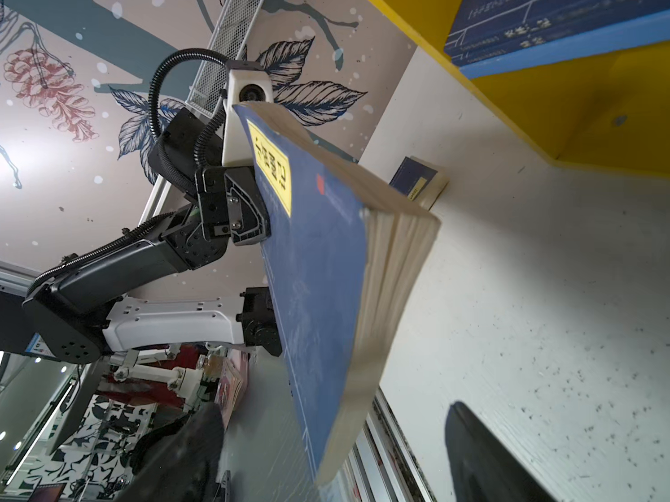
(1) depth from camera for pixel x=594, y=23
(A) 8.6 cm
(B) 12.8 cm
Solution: (B) 12.8 cm
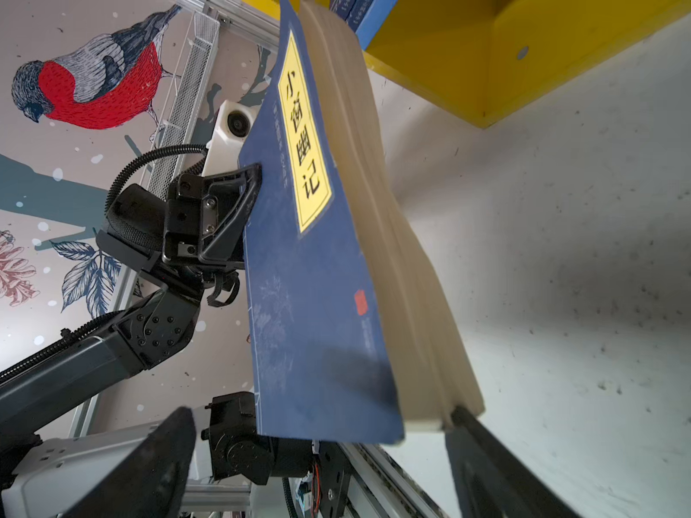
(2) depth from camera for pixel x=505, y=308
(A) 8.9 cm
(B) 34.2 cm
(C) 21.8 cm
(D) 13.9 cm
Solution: (C) 21.8 cm
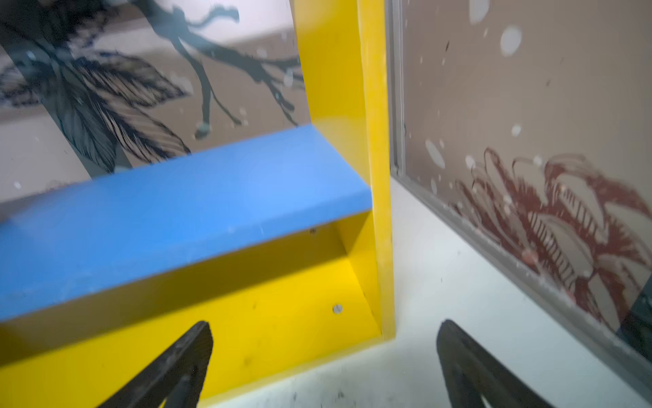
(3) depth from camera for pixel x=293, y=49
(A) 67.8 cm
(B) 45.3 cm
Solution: (B) 45.3 cm
